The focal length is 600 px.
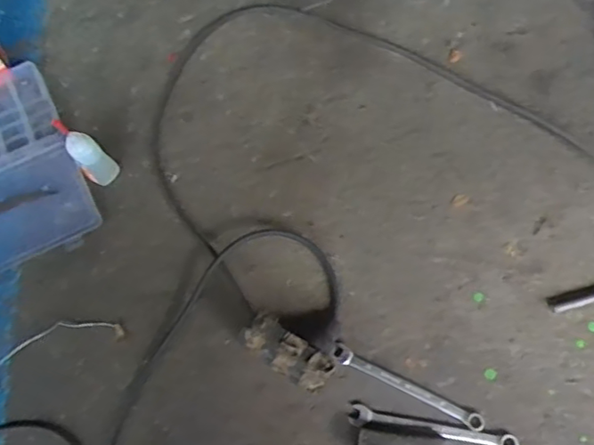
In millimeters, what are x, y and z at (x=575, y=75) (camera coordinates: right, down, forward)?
(320, -169, 692)

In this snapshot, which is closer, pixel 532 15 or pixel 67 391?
pixel 67 391

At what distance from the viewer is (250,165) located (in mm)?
662

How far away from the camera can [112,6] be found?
768 mm

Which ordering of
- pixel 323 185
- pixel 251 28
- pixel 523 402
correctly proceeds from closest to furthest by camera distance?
1. pixel 523 402
2. pixel 323 185
3. pixel 251 28

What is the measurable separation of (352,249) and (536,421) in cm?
24.5

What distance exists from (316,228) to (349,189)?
57mm

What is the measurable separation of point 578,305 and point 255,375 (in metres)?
0.334

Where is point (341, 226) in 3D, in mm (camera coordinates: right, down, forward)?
(48, 4, 646)

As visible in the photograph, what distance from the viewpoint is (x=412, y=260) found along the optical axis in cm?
63.4

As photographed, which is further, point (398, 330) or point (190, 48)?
point (190, 48)

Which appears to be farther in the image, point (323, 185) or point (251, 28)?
point (251, 28)

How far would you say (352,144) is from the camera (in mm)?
686

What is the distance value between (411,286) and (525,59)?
304 millimetres

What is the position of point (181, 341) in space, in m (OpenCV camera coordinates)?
(-0.118, 0.122, 0.616)

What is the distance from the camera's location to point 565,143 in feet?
2.191

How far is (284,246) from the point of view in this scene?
0.635 meters

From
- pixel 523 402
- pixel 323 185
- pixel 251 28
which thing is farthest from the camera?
pixel 251 28

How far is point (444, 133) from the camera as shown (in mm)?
688

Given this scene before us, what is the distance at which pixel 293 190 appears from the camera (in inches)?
26.21

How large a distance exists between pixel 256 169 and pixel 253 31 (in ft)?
0.604

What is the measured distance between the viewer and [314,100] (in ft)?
2.251

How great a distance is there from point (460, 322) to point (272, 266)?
0.660 ft
